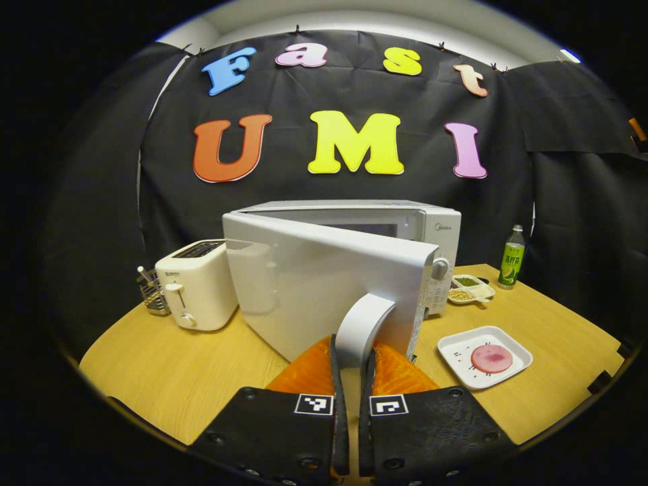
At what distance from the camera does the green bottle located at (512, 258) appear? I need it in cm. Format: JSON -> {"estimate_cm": 40.0}
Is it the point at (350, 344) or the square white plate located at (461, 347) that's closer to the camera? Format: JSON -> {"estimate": "point at (350, 344)"}
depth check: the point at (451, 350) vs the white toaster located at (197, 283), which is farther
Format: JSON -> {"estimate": "white toaster located at (197, 283)"}
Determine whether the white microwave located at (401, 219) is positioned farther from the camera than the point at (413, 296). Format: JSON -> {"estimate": true}
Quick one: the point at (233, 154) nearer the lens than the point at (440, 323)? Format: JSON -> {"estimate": false}
